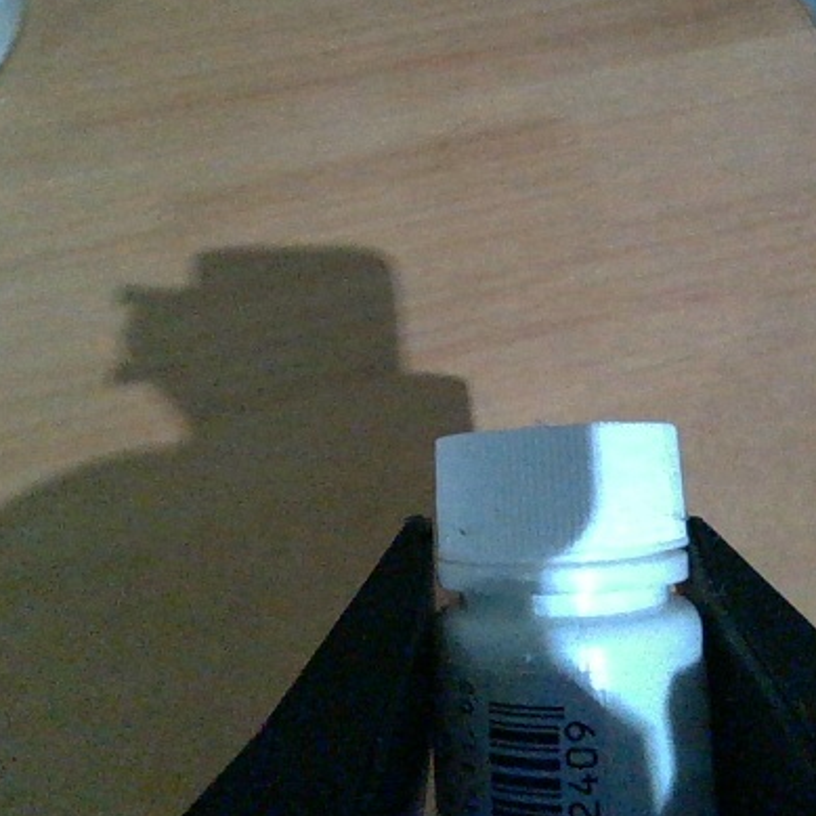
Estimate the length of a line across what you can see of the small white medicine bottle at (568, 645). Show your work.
Physical size ≈ 2.5 cm
Edges: (440, 654), (702, 636)
Size in pixels = √((702 - 440)² + (654 - 636)²) = 263 px
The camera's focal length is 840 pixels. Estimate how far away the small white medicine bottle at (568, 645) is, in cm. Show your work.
Depth = focal length · physical size / size in pixels = 840 · 2.5 / 263 = 8.0 cm
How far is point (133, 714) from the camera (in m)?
0.163
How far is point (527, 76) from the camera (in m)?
0.251
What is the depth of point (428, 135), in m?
0.239
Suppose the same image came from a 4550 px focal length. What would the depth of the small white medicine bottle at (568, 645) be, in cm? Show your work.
Depth = focal length · physical size / size in pixels = 4550 · 2.5 / 263 = 43.3 cm
